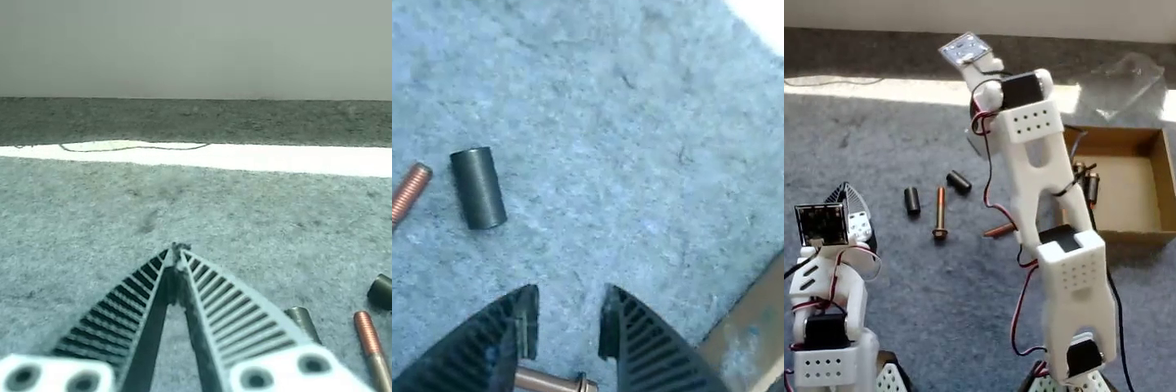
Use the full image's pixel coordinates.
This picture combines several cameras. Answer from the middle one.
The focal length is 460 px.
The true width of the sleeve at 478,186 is 1.9 centimeters.
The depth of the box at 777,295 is 20.6 centimeters.
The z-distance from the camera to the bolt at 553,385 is 22.1 centimeters.
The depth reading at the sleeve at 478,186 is 19.7 centimeters.
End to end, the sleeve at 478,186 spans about 3.5 centimeters.
